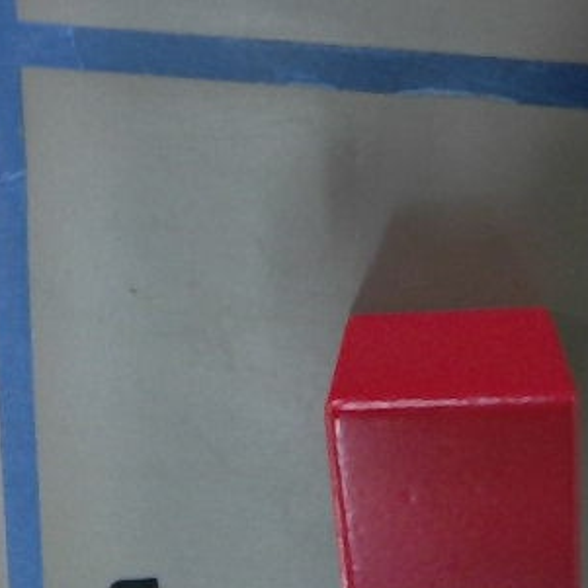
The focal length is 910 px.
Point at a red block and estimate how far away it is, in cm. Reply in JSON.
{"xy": [454, 403], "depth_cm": 17.4}
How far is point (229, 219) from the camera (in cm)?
21.8
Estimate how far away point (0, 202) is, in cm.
22.1
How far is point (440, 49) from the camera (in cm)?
20.2
